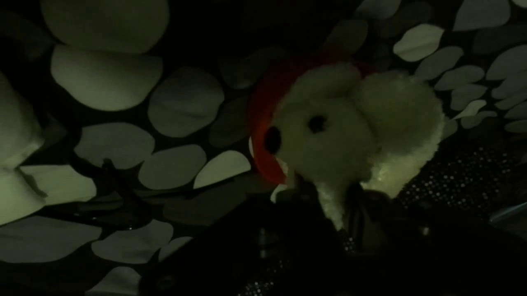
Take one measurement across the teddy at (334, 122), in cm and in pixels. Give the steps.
True size ≈ 11.1 cm
Edge pixels: (271, 76), (411, 178)
Apparent size = sqrt((411 - 271)^2 + (178 - 76)^2) = 173 px
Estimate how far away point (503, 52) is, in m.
0.28
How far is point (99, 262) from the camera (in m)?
0.33
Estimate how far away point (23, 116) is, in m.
0.15
